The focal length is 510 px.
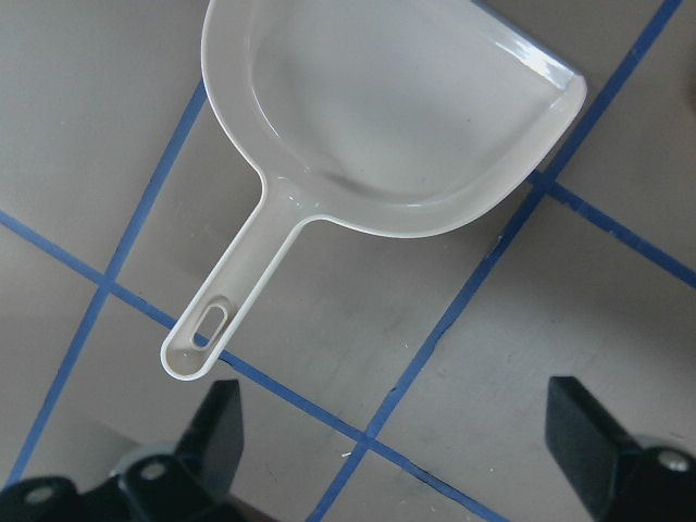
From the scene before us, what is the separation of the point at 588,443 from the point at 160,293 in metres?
0.346

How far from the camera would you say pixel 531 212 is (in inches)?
14.11

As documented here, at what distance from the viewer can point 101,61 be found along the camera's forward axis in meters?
0.361

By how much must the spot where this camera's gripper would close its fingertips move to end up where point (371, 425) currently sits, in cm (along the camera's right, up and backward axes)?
(0.0, -9.3, -24.4)

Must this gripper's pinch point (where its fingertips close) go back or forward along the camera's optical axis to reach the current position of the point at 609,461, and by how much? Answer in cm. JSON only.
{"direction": "back", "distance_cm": 5.0}

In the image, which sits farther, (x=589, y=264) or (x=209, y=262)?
(x=209, y=262)

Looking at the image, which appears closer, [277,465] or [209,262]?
[209,262]

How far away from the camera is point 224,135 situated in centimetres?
36.5

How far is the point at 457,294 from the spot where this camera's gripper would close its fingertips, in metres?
0.225

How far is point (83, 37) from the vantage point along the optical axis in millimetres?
359

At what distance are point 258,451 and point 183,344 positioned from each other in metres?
0.151

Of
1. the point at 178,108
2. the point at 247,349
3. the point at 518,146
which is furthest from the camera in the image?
the point at 247,349

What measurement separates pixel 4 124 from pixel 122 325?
0.173 meters

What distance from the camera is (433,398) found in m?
0.394

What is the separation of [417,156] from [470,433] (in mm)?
218

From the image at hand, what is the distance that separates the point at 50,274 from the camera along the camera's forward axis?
0.399m

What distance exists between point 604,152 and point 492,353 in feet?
0.534

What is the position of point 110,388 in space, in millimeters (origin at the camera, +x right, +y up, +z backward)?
(-202, -106, -416)

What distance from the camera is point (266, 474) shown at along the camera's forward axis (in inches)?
16.56

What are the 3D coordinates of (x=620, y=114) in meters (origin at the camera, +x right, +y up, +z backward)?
(0.177, 0.097, -0.340)

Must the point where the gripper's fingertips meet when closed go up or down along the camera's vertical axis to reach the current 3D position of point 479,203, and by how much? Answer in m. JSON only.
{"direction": "up", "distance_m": 0.074}

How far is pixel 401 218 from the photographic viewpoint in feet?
1.119

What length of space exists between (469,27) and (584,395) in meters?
0.279

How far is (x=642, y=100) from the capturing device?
337 mm

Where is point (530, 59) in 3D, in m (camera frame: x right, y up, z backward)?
(0.115, 0.133, -0.336)

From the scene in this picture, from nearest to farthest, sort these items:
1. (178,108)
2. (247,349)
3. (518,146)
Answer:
(518,146) < (178,108) < (247,349)

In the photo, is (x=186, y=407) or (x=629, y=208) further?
(x=186, y=407)
